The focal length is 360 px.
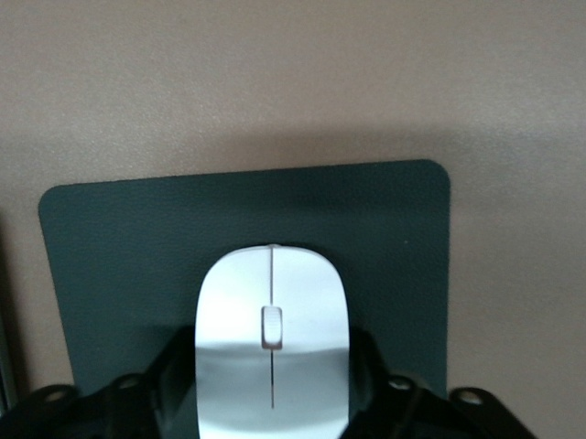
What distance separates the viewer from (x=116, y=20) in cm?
12.7

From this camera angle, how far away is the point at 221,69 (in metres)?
0.131

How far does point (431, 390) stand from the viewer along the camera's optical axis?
0.525 feet

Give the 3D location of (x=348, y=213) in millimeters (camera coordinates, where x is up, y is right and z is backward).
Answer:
(4, 21, -143)

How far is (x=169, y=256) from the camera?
0.471 ft

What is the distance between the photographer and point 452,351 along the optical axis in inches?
6.19

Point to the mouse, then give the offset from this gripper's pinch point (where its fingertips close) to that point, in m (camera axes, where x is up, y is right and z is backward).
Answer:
[272, 311], offset (0.029, 0.002, 0.032)

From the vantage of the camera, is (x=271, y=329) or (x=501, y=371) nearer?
(x=271, y=329)

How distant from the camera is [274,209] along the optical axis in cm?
14.2

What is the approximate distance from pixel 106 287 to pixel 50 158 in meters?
0.055

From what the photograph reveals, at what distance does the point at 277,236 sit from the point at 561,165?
4.70 inches

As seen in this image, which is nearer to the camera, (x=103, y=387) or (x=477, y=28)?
(x=477, y=28)

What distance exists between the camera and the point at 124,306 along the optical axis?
147 mm

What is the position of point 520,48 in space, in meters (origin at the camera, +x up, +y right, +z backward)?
(0.067, 0.086, -0.134)

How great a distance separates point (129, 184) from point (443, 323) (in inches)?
5.63

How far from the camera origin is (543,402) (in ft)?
0.538

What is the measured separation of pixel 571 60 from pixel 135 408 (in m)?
0.191
